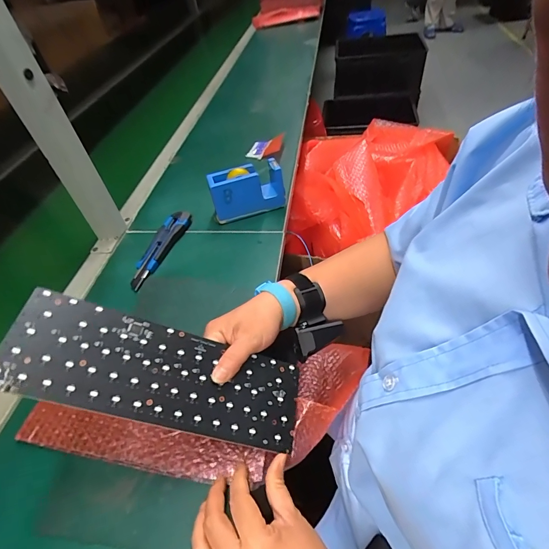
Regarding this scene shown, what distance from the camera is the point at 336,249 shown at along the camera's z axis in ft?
2.92

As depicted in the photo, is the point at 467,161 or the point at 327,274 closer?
the point at 467,161

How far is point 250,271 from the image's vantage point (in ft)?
1.84

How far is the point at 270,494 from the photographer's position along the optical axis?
324mm

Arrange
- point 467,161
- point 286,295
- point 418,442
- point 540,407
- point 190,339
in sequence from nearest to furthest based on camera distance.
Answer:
point 540,407
point 418,442
point 467,161
point 190,339
point 286,295

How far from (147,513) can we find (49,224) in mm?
736

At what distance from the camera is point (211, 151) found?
89.7 cm

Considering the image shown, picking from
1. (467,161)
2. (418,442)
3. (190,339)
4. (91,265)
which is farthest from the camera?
(91,265)

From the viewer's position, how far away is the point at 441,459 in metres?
0.20

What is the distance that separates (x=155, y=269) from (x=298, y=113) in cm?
85.6

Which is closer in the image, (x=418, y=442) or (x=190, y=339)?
(x=418, y=442)

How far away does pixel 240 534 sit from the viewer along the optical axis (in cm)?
28.6

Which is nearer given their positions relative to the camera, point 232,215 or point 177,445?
point 177,445

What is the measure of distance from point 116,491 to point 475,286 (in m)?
0.39

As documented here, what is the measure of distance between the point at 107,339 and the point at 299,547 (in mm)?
245

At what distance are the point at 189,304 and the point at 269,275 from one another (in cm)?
13.3

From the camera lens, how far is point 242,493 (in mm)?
309

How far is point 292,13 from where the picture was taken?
1.75 meters

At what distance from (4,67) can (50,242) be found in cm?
51.0

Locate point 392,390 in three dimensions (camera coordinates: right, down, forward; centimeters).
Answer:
(8.7, 8.6, 25.7)

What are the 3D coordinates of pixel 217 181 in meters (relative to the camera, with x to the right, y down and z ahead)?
(-0.098, -0.160, 0.597)

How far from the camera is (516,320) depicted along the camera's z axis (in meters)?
0.20

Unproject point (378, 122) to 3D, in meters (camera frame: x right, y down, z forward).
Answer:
(0.335, -0.492, 1.128)
